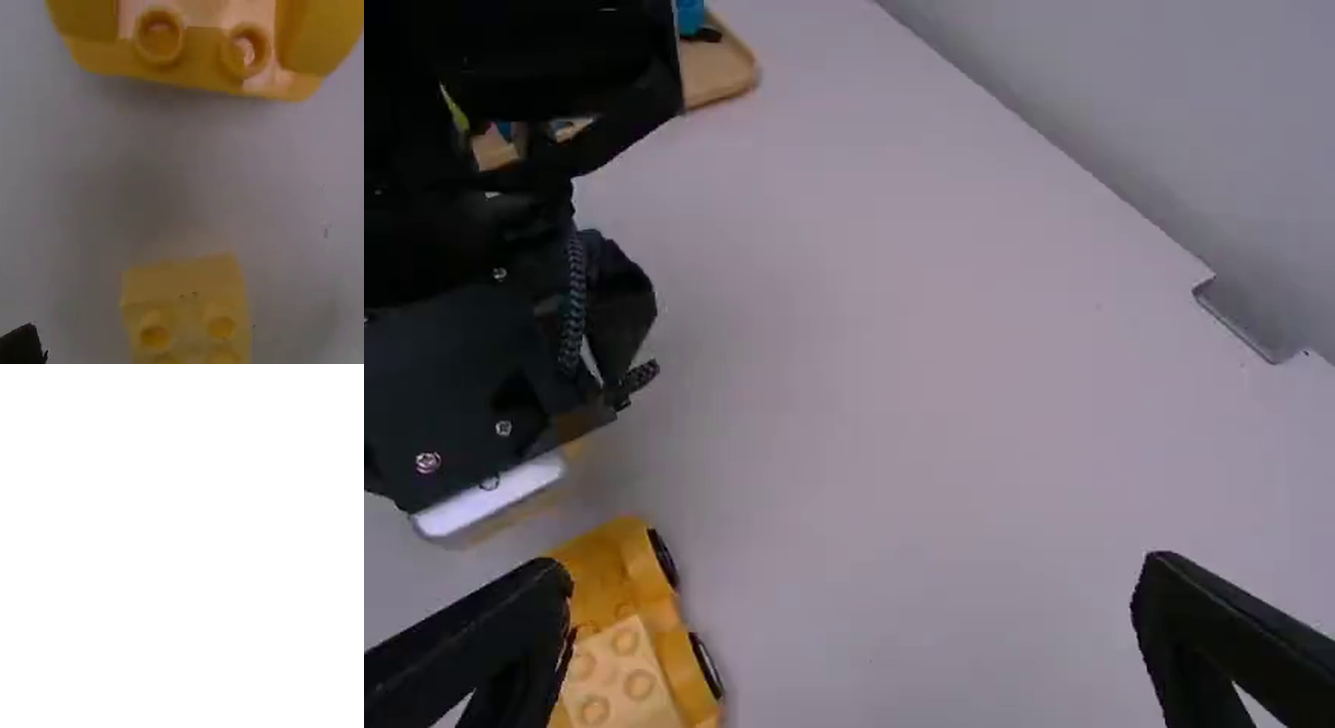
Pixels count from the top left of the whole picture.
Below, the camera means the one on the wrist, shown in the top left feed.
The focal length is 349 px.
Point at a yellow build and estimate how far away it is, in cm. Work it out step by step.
Location: (219, 58)
Opposite edges: (70, 50), (351, 50)
Span in pixels = 351 − 70 = 281 px
Actual span ≈ 5.5 cm
Distance from the camera = focal length × actual span ÷ span in pixels = 349 × 5.5 ÷ 281 = 6.8 cm
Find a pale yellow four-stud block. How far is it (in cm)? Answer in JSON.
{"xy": [189, 335], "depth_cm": 8.8}
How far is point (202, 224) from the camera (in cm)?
10.2
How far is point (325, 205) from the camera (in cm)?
10.4
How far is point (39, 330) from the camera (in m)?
0.107
